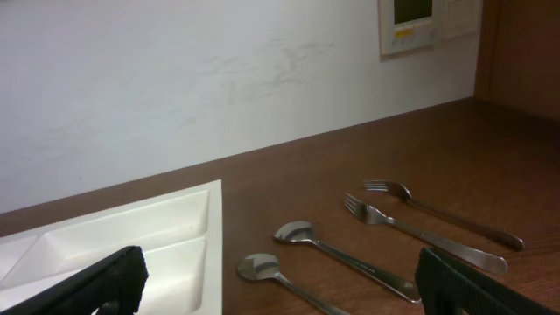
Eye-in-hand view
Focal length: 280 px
* **the surface at x=26, y=278/the surface at x=408, y=60 farther from lens:** the surface at x=408, y=60
* **distance camera to the surface at x=107, y=192:** 589 mm
* **distance the surface at x=233, y=199 to the surface at x=306, y=119:** 260 mm
* **the surface at x=233, y=199 compared to the surface at x=306, y=119, nearer:** the surface at x=233, y=199
* **deeper of the surface at x=267, y=60 and the surface at x=331, y=246:** the surface at x=267, y=60
